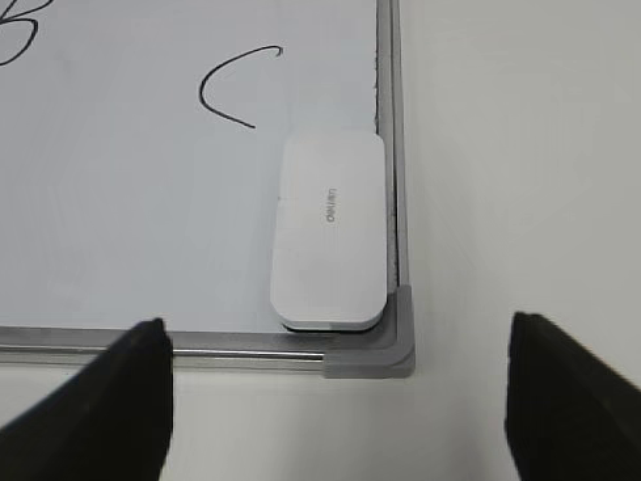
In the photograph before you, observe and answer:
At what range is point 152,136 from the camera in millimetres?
427

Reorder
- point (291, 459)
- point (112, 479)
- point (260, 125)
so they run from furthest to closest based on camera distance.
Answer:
point (260, 125), point (291, 459), point (112, 479)

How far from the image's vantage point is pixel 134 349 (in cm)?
10.5

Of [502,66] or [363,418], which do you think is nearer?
[363,418]

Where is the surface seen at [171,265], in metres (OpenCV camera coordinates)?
(-0.085, 0.014, 0.372)

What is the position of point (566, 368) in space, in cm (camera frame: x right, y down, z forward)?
(3.6, 1.9, 9.4)

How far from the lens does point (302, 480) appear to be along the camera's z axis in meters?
0.31

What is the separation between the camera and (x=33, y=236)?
388 mm

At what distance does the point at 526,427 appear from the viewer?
4.26 inches

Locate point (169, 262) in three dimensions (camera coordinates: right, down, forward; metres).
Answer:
(-0.086, 0.013, 0.373)

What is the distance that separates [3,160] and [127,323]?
0.15 m

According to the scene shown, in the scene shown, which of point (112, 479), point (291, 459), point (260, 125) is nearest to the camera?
point (112, 479)

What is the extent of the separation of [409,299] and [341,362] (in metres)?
0.05

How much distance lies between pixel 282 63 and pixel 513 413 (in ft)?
1.26

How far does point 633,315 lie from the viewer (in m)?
0.35

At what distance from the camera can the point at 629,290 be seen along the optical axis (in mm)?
354

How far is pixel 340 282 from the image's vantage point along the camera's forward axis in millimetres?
335

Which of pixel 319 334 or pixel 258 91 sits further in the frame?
pixel 258 91

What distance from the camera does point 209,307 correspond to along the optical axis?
1.168 ft

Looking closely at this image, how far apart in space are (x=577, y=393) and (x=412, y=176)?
324mm

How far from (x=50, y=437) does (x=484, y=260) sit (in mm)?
315

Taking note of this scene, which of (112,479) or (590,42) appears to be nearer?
(112,479)

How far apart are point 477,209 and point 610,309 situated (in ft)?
0.31
